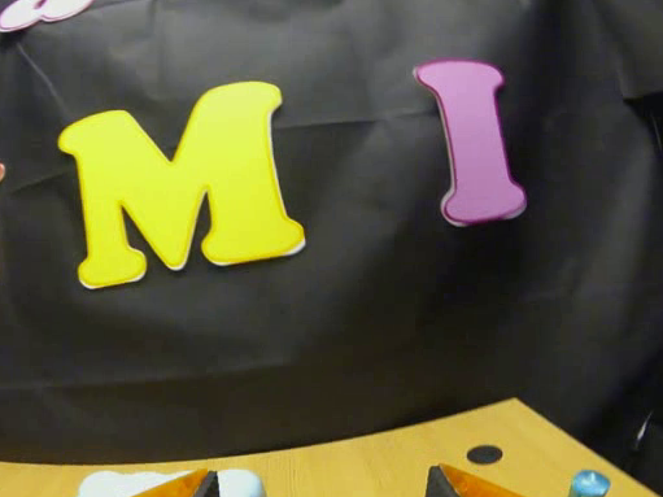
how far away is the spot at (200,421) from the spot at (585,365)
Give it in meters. ~0.68 m
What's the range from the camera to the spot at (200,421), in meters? ~0.57 m
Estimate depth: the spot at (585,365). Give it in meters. ~0.62 m
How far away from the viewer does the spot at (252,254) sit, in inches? ~23 in
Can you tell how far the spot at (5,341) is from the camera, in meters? ~0.52 m
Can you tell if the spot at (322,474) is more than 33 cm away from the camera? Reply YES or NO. YES
